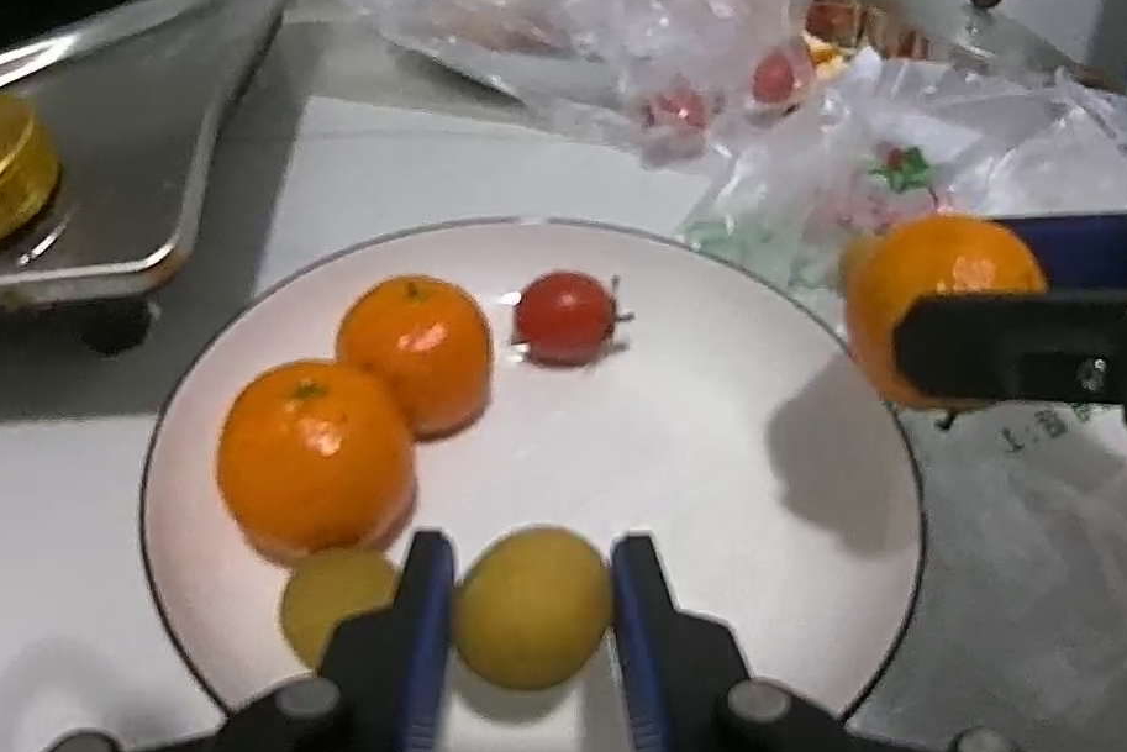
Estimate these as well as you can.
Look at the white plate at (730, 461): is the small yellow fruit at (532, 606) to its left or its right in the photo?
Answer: Left
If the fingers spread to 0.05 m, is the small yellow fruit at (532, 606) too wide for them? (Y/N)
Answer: N
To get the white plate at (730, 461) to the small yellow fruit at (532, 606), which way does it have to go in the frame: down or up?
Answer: Down
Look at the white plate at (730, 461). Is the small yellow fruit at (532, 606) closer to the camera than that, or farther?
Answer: Closer
